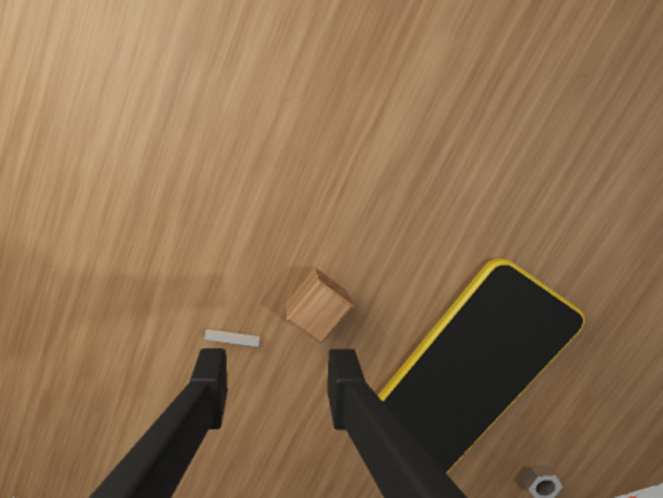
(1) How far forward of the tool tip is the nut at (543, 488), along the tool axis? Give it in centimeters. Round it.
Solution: 10 cm
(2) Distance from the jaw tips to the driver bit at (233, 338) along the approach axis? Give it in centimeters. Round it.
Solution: 10 cm
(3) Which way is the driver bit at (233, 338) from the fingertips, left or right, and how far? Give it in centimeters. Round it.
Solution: Left by 3 cm
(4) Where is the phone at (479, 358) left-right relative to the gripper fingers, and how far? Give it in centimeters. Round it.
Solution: Right by 12 cm
